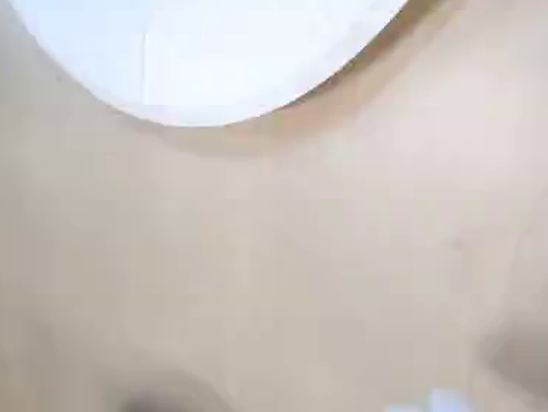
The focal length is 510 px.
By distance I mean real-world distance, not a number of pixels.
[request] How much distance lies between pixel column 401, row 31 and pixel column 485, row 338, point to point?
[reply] 57 millimetres
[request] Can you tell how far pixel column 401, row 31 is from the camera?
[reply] 84 millimetres
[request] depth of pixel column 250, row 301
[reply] 137 millimetres
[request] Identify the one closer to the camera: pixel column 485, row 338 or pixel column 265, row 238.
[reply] pixel column 485, row 338
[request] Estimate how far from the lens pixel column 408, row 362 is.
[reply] 107 millimetres
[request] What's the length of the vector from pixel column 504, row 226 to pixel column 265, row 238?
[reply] 58 millimetres
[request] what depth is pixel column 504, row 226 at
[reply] 85 millimetres
